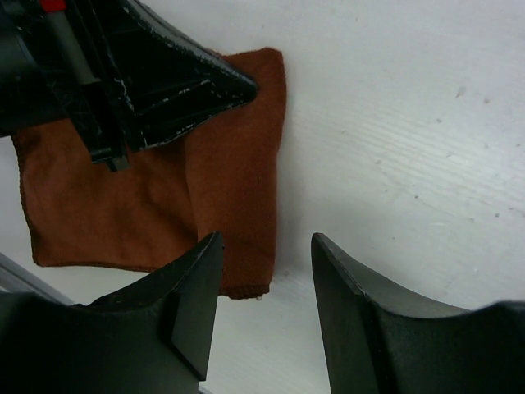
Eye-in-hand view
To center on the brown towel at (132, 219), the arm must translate left.
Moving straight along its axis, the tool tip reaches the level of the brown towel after 0.062 meters.
